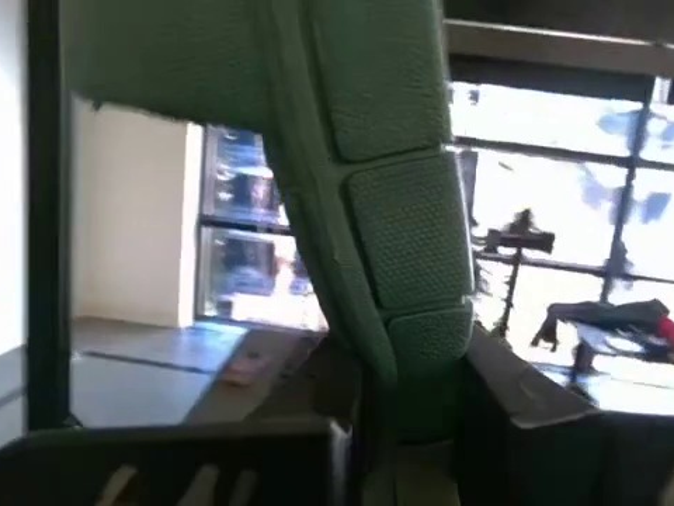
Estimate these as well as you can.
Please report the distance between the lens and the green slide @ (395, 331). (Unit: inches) 3.2 in
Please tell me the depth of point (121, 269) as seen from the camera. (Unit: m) 3.385 m
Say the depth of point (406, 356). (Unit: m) 0.084 m
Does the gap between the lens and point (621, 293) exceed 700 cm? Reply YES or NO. NO
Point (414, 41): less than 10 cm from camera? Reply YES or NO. YES
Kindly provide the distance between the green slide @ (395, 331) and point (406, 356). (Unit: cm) 0.6 cm
